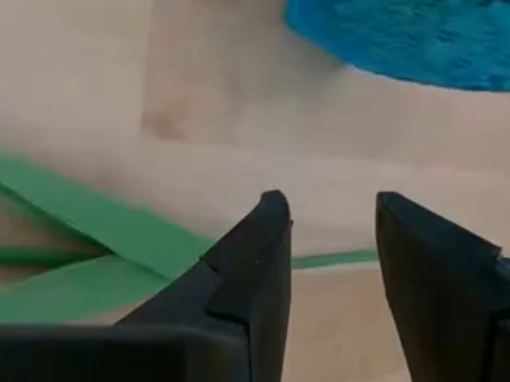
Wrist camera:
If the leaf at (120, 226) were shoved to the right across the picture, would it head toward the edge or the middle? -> The middle.
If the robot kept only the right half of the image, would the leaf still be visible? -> No.
